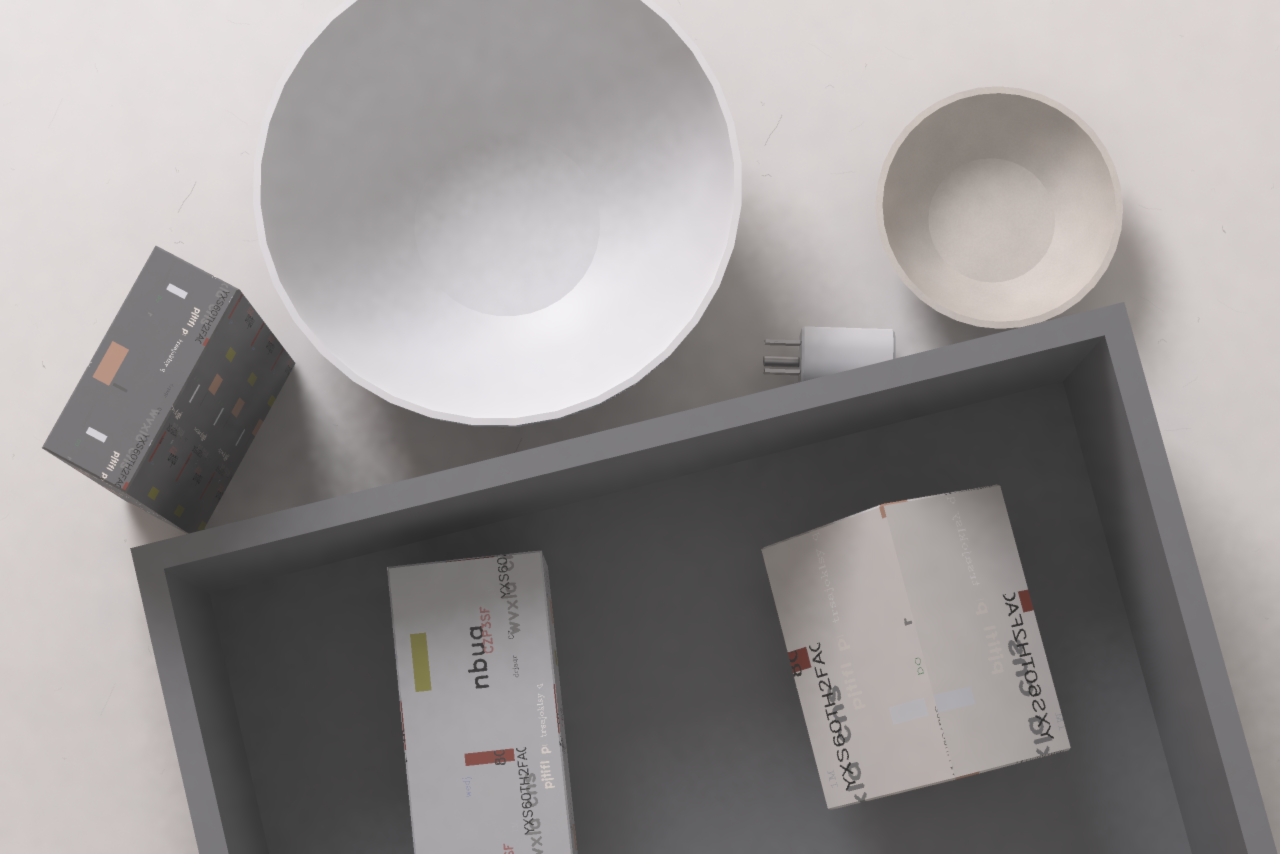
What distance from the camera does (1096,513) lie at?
4.067ft

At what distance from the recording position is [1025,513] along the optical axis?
1240mm

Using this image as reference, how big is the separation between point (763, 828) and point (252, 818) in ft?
0.703

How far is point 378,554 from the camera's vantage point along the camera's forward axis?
1.238m

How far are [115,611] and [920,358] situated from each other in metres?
0.367

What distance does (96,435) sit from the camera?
1074 mm

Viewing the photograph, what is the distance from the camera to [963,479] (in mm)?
1242

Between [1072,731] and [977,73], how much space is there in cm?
29.0

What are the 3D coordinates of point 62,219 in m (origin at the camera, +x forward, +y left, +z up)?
(1.263, 0.252, 0.091)

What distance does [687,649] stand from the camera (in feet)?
4.042

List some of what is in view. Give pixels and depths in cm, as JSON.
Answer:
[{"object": "charger", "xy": [832, 351], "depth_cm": 122.0}, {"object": "box", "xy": [914, 645], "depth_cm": 113.3}]

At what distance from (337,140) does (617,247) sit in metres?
0.129

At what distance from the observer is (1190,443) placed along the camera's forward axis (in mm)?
1247

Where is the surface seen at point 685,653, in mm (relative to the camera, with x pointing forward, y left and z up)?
(1232, -19, -97)

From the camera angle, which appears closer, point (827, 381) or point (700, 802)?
point (827, 381)

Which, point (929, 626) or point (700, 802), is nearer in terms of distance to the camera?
point (929, 626)

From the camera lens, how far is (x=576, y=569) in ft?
4.059

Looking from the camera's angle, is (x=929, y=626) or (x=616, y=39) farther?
(x=616, y=39)
